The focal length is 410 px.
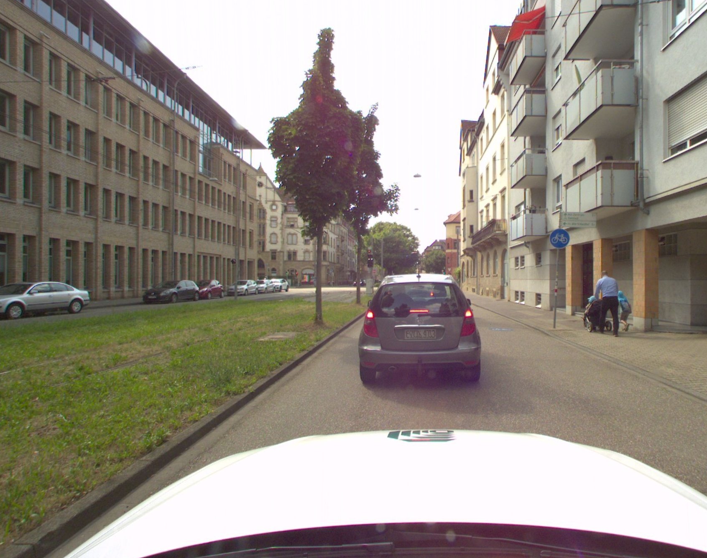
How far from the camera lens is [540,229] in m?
17.9

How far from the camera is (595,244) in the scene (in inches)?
511

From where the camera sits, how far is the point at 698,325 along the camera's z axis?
9.71 meters

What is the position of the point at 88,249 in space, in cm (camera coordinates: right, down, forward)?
(-1584, -182, 2774)

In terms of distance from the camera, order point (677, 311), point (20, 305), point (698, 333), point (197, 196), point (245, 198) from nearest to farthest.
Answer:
point (698, 333) → point (677, 311) → point (20, 305) → point (197, 196) → point (245, 198)

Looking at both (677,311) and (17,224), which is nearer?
(677,311)

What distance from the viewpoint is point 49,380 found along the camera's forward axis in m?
6.40

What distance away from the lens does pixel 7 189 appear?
27.1 m

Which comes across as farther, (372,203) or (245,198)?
(245,198)

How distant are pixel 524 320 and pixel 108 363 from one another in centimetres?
1217

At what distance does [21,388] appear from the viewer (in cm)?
613

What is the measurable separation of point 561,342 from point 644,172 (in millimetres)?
5351

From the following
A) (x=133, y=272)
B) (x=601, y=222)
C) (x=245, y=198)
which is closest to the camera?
(x=601, y=222)

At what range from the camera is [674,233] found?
10.7 m

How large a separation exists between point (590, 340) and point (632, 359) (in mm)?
2331

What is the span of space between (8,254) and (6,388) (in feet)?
69.5

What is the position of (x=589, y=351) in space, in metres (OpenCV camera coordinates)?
(5.14, 1.57, 8.12)

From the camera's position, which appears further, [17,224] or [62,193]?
[62,193]

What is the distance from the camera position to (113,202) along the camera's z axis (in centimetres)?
2949

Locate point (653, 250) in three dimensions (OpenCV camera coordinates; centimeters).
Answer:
(823, -76, 995)

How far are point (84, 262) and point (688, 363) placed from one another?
30.7m

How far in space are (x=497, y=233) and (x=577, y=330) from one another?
648 inches

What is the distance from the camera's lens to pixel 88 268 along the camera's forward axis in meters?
27.7
